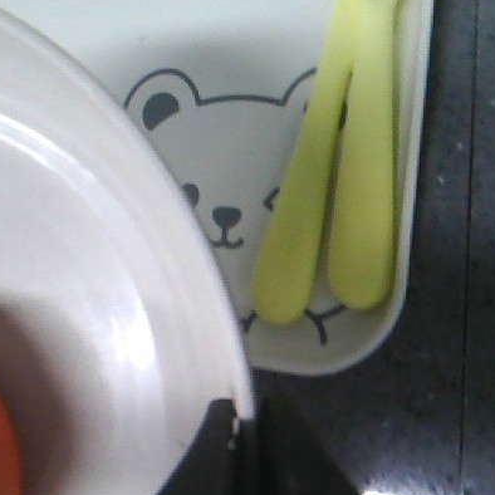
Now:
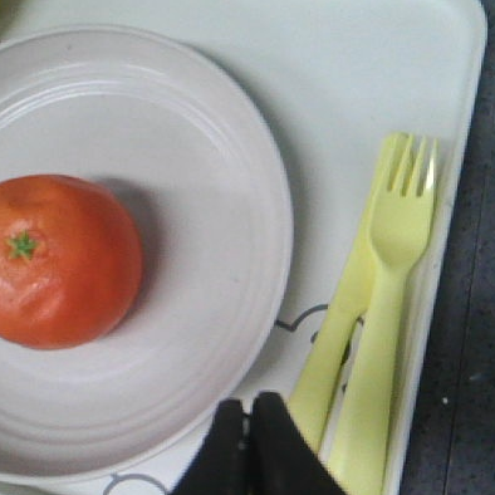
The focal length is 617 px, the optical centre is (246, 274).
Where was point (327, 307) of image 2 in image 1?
[316, 69]
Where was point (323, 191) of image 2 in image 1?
out of view
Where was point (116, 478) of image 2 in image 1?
hidden
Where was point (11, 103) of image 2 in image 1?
out of view
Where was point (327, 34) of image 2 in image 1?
out of view
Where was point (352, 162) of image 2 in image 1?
out of view
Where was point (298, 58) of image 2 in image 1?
out of view
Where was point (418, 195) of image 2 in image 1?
out of view
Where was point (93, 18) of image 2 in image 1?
out of view
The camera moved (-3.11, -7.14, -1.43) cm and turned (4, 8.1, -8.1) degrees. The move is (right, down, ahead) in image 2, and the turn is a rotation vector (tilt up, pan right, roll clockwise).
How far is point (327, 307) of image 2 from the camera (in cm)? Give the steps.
Same point in image 1: (316, 69)
Lens distortion: small
Without the rotation = (316, 69) rotated by (-4, -8.1, 8.1) degrees = (253, 123)
Parallax in y = 123 - 307 = -184 px
Pixels from centre = 123 - 274 = -151 px
Depth = (focal length * move down - pixels from centre * move ahead) / parallax = (617 * (-7.14) - (-151) * (-1.43)) / (-184) = (-4405.38 - 215.93) / (-184) = -4621.31 / (-184) = 25.1 cm
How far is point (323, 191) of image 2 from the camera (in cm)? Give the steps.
Same point in image 1: out of view, so can't triangulate
Estimated depth ~ 26.9 cm
